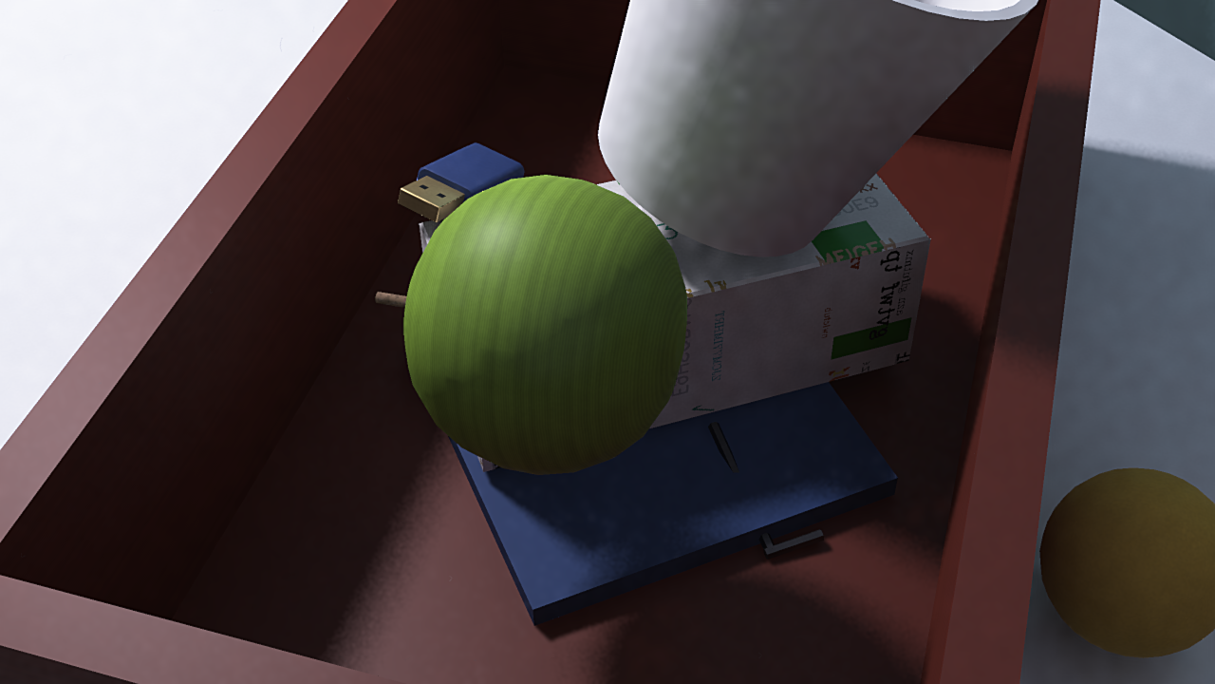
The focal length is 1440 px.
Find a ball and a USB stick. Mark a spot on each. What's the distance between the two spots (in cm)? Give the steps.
Ball: at (1132, 562), depth ≈ 31.0 cm
USB stick: at (457, 180), depth ≈ 36.7 cm
Difference across the image ≈ 17.5 cm
Depth difference = 36.7 − 31.0 = 5.7 cm
Straight-line distance = √(difference across the image² + depth difference²) = √(17.5² + 5.7²) = 18.4 cm
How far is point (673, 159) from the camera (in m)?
0.327
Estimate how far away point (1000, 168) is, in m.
0.458
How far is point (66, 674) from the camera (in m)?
0.257
